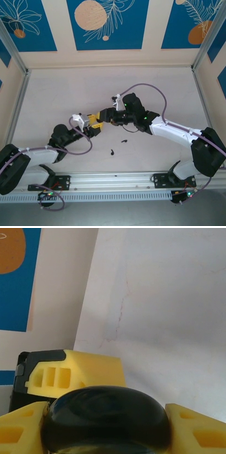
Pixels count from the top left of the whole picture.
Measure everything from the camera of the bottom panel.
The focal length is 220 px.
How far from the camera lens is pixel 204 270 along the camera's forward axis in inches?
10.86

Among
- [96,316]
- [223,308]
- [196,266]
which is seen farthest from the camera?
[96,316]

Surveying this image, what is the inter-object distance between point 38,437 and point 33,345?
60.1 centimetres

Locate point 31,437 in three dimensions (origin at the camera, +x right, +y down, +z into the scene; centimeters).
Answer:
(-2.5, 2.9, 6.5)

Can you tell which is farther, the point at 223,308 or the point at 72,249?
the point at 72,249

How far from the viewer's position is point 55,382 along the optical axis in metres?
0.115

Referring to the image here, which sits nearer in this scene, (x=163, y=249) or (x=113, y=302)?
(x=163, y=249)

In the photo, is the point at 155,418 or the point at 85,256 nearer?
the point at 155,418

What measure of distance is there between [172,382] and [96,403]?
25.1 centimetres

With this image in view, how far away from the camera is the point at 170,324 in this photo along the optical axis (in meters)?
0.317

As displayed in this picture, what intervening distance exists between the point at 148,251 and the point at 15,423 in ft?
1.193

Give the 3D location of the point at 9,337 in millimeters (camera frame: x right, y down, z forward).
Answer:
(-290, -11, 592)

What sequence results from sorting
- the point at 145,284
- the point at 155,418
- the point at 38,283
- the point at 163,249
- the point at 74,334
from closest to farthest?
the point at 155,418
the point at 163,249
the point at 145,284
the point at 38,283
the point at 74,334

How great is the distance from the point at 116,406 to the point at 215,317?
22.5cm

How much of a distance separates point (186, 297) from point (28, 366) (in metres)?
0.232

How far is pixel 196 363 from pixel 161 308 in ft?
0.341

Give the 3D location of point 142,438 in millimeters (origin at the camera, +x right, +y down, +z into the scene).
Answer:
(10, 32, 72)

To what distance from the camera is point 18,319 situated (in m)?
0.589

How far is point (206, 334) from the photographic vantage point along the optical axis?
267 mm

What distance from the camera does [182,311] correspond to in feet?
0.985

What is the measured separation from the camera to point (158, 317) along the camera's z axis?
1.113 feet

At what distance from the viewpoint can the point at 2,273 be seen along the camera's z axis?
0.534 m

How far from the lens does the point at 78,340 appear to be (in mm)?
602
